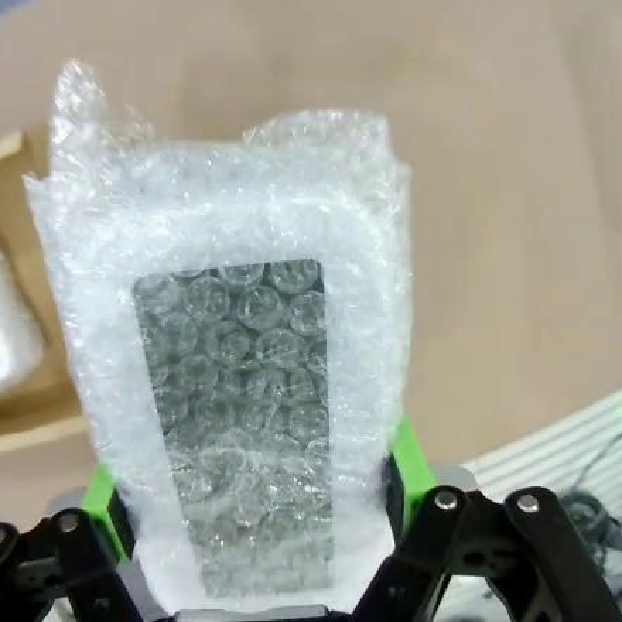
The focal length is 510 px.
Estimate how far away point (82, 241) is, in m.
0.099
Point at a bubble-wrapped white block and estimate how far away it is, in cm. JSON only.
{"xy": [229, 279], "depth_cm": 10.3}
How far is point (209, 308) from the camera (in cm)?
10.5
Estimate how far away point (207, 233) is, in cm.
10.0
